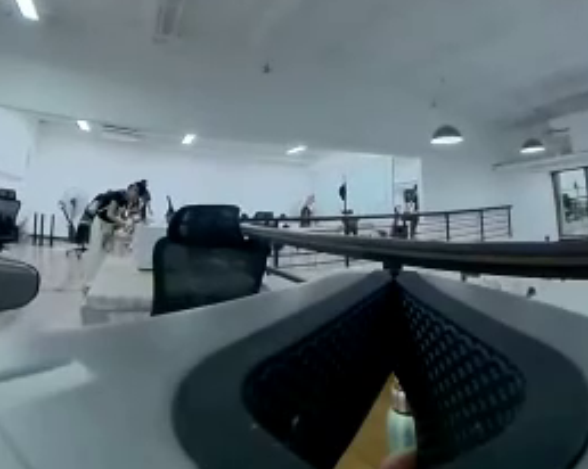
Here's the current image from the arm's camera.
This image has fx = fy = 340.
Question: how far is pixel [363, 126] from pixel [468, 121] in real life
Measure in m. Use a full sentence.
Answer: The distance from pixel [468, 121] to pixel [363, 126] is 2.22 metres.

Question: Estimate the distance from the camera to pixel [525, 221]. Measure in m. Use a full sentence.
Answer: By my estimate, pixel [525, 221] is 5.36 metres from the camera.

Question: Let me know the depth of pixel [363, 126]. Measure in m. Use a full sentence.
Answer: Pixel [363, 126] is at a depth of 5.36 metres.

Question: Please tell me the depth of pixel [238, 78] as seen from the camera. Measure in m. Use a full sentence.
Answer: Along the camera's viewing axis, pixel [238, 78] is 4.56 metres out.

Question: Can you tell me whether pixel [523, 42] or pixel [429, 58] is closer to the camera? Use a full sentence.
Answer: Of the two, pixel [523, 42] and pixel [429, 58], the one nearest the camera is pixel [523, 42].

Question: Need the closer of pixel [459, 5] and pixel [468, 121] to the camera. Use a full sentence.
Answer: Looking at pixel [459, 5] and pixel [468, 121], what sits nearer the lens is pixel [459, 5].

